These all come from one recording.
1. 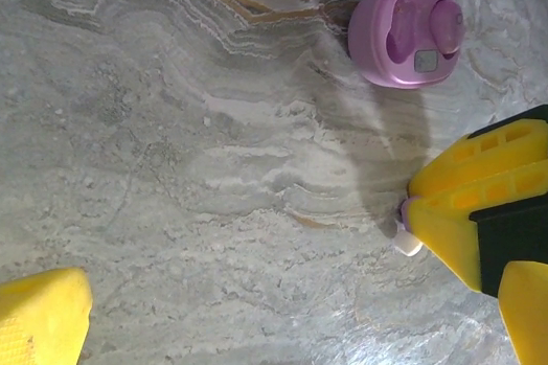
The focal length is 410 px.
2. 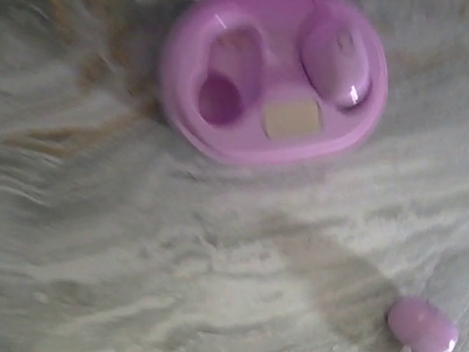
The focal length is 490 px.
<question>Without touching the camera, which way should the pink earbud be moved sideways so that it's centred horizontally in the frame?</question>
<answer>left</answer>
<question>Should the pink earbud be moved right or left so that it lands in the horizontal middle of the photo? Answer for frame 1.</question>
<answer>left</answer>
